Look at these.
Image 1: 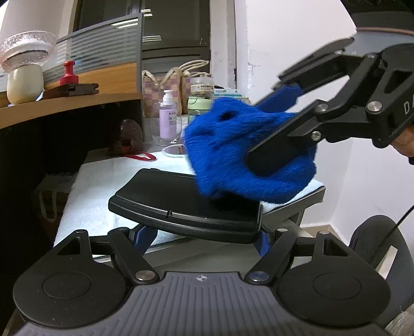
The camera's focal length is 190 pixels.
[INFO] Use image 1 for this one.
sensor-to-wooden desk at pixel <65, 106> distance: 256 millimetres.
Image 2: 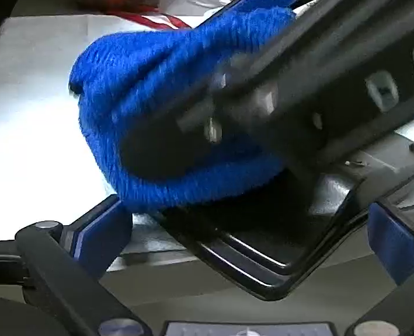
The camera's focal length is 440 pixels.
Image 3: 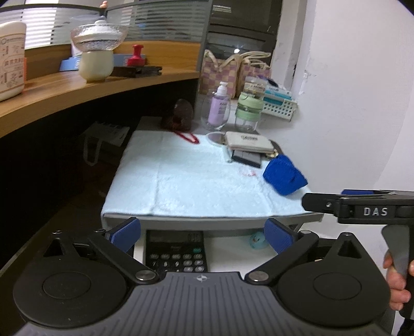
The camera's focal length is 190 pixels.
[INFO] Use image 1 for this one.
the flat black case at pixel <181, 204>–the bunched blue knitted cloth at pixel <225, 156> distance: 43 millimetres.
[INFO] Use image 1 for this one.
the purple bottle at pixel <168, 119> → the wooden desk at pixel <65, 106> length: 281 millimetres.
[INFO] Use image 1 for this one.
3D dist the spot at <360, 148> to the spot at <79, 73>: 1352 millimetres.
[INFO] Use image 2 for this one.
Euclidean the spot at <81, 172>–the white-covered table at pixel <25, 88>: 97 millimetres.
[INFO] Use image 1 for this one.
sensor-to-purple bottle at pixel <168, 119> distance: 493 millimetres.
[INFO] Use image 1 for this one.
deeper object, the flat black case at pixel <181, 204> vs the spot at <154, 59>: The spot at <154, 59>.
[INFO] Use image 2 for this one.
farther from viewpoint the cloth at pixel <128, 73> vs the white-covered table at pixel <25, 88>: The white-covered table.
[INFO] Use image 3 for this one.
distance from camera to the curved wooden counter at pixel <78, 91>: 229 millimetres.
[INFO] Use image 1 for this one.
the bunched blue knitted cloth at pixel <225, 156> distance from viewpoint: 119 millimetres.
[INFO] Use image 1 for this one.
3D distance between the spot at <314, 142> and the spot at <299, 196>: 193 millimetres.
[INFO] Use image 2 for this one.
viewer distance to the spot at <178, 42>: 124 millimetres.
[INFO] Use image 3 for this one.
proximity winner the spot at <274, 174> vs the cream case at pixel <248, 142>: The spot at <274, 174>.
